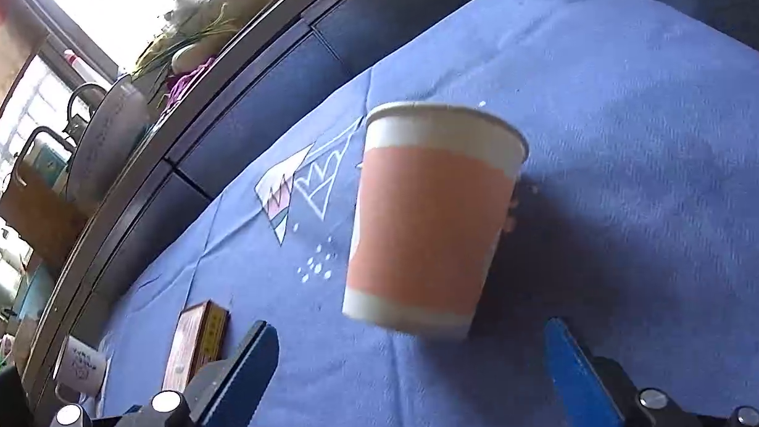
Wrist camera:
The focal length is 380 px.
[request] How much is the width of the cup at (441, 166)? No need to be exact.
[reply] 0.06 meters.
[request] Sanity check: how long is the cup at (441, 166) really? No need to be exact.
[reply] 0.08 meters.
[request] Please estimate how far the blue cloth at (708, 228) lies from the cup at (441, 166). No need to be exact.
[reply] 0.11 meters.
